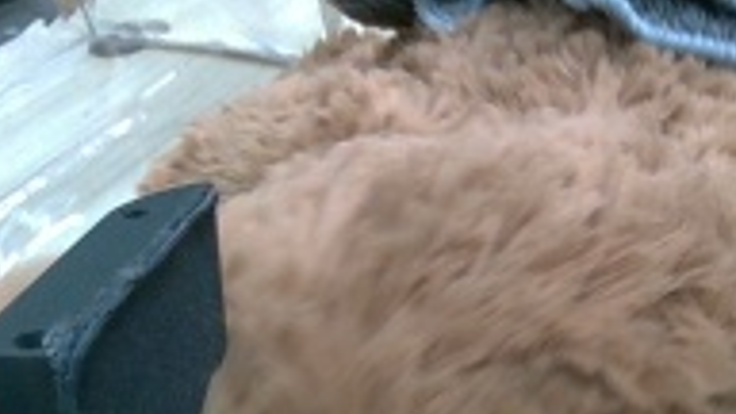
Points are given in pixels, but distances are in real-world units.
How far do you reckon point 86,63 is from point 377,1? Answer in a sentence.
The direct distance between point 86,63 and point 377,1 works out to 31.8 centimeters.
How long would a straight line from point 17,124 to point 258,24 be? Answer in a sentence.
A string stretched from point 17,124 to point 258,24 would measure 13.8 centimeters.
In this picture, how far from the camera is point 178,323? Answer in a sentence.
Measured from the camera, point 178,323 is 8.8 centimeters away.
